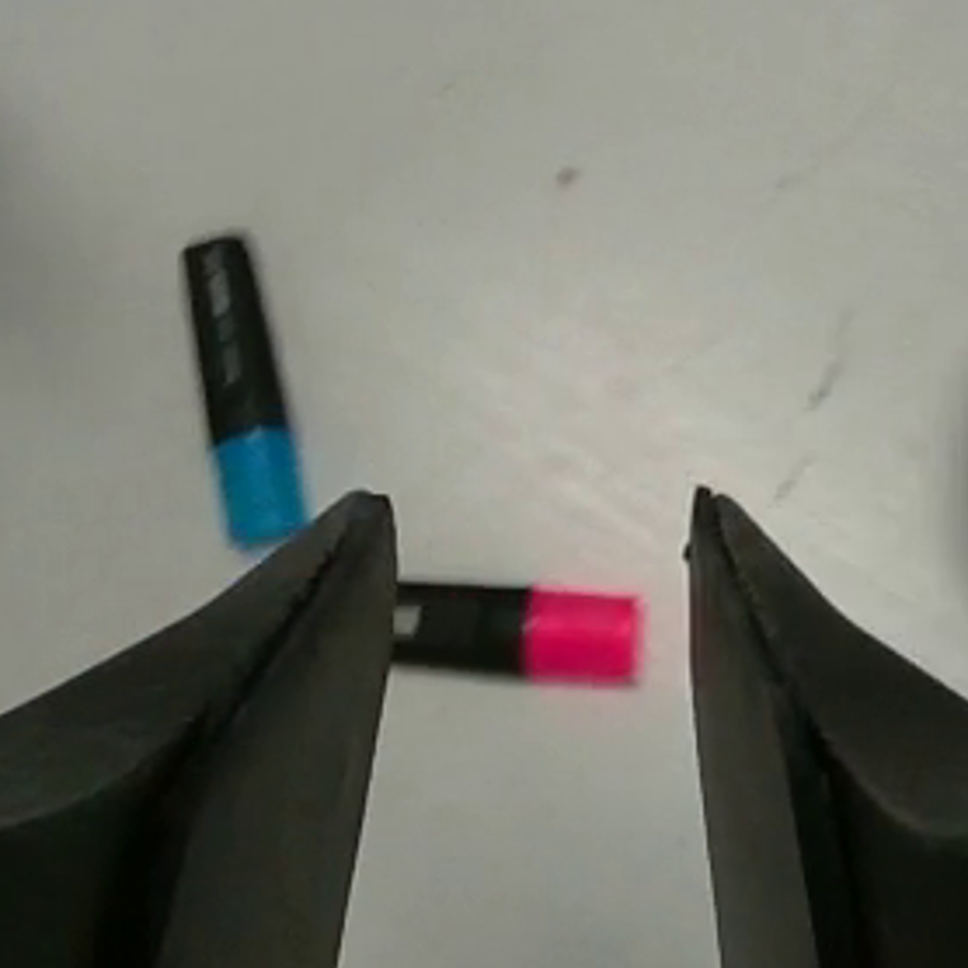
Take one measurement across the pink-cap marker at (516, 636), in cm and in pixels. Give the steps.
Real size ≈ 2.5 cm
Edge pixels: (514, 672), (520, 589)
Apparent size = √((520 - 514)² + (672 - 589)²) = 83 px
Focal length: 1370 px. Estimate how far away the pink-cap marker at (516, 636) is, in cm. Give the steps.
Depth = focal length × real size / apparent size = 1370 × 2.5 / 83 = 41.3 cm
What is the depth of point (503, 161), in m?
0.469
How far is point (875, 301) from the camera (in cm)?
44.2
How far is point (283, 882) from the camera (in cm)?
9.9
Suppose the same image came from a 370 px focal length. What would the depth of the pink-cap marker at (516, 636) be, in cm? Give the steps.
Depth = focal length × real size / apparent size = 370 × 2.5 / 83 = 11.1 cm
